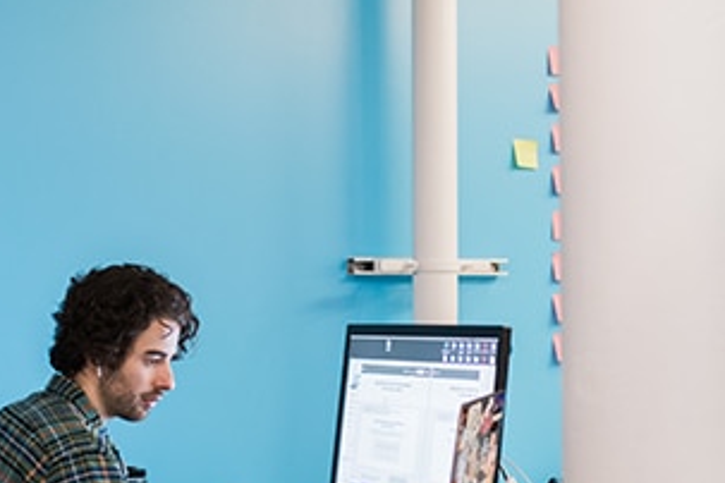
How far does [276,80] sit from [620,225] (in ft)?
7.44

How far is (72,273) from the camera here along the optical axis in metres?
3.64

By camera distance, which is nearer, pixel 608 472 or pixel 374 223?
pixel 608 472

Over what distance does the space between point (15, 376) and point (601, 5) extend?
2202 millimetres

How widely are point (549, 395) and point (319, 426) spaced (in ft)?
2.28

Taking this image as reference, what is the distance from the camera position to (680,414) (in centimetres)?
170

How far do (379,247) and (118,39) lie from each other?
86 cm

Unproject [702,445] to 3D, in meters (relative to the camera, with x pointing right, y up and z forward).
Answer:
(0.37, -0.22, 1.70)

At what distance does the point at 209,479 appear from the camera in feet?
12.4

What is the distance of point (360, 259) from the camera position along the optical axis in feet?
13.0

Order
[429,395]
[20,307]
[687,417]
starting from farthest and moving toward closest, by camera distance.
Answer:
[20,307] → [429,395] → [687,417]

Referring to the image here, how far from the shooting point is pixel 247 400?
12.6ft

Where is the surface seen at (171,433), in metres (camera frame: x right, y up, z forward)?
(-0.46, -0.47, 3.74)

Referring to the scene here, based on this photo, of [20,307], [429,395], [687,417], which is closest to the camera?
[687,417]

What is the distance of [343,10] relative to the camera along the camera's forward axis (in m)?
4.01

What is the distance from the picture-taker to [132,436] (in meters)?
3.69

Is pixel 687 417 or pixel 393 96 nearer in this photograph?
pixel 687 417

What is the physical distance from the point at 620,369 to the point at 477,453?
2.27ft

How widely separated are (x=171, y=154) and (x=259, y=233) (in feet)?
0.99

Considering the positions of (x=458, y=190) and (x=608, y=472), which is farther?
(x=458, y=190)

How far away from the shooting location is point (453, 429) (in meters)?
2.81

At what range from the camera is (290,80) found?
3937mm

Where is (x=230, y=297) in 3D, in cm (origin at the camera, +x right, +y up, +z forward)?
(-33, -14, 383)
